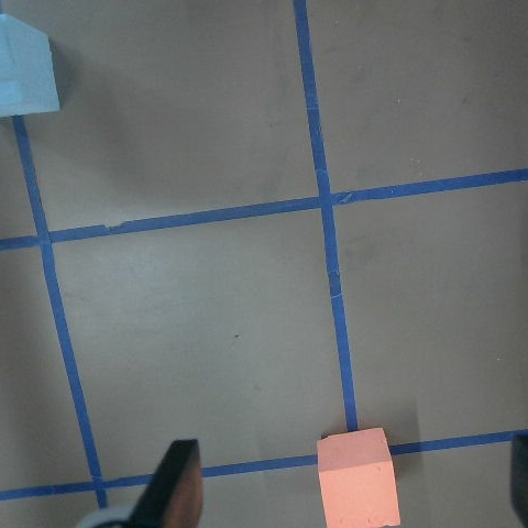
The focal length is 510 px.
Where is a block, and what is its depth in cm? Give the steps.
Pixel: (354, 462)
Opposite edges: (321, 485), (394, 475)
Apparent size = √((394 − 321)² + (485 − 475)²) = 74 px
Physical size ≈ 6.0 cm
Depth = focal length × physical size / apparent size = 510 × 6.0 / 74 = 41.4 cm
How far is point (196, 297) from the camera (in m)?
0.45
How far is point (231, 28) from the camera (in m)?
0.41
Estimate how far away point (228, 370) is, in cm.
46.3
